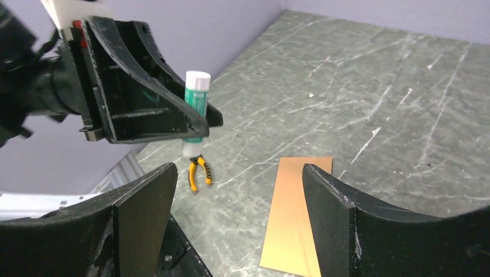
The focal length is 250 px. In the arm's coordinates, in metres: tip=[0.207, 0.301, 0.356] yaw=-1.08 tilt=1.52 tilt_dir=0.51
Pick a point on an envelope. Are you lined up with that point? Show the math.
Envelope: pixel (288, 250)
Going straight down, the gripper lands at: (332, 268)
Offset right in the picture ≈ -0.068 m
Offset up in the picture ≈ 0.032 m
Picture right, in the arm's axes = (cos(yaw), sin(yaw)) = (cos(-1.08), sin(-1.08)) = (0.471, -0.882)
Picture up, in the arm's axes = (-sin(yaw), cos(yaw)) = (0.882, 0.471)
Move = offset right × picture right + offset up × picture up = -0.068 × (0.471, -0.882) + 0.032 × (0.882, 0.471) = (-0.004, 0.075) m
Goal = tip + move = (0.207, 0.301) + (-0.004, 0.075) = (0.203, 0.376) m
Length of the move = √((-0.004)² + 0.075²) = 0.075 m
Lined up (within 0.02 m)? 0.075 ≥ 0.02, so no
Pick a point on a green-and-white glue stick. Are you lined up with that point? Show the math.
Green-and-white glue stick: pixel (198, 79)
Going straight down, the gripper lands at: (332, 268)
Offset right in the picture ≈ -0.033 m
Offset up in the picture ≈ 0.081 m
Picture right, in the arm's axes = (cos(yaw), sin(yaw)) = (cos(-1.08), sin(-1.08)) = (0.471, -0.882)
Picture up, in the arm's axes = (-sin(yaw), cos(yaw)) = (0.882, 0.471)
Move = offset right × picture right + offset up × picture up = -0.033 × (0.471, -0.882) + 0.081 × (0.882, 0.471) = (0.056, 0.067) m
Goal = tip + move = (0.207, 0.301) + (0.056, 0.067) = (0.263, 0.368) m
Length of the move = √(0.056² + 0.067²) = 0.087 m
Lined up (within 0.02 m)? 0.087 ≥ 0.02, so no
